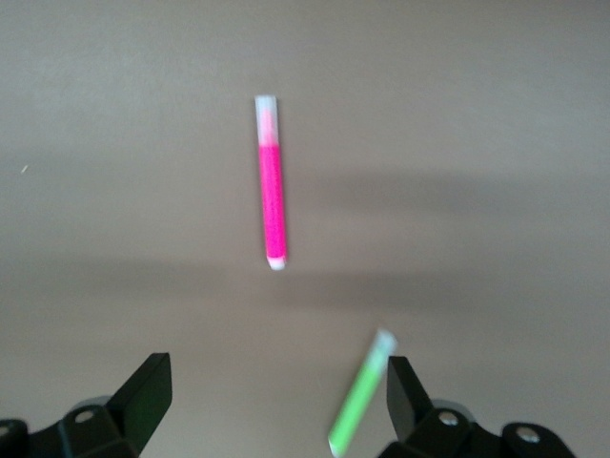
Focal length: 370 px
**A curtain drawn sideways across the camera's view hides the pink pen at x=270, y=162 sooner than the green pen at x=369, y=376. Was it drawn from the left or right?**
left

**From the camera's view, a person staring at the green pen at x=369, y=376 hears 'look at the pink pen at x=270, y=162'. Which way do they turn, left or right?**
left

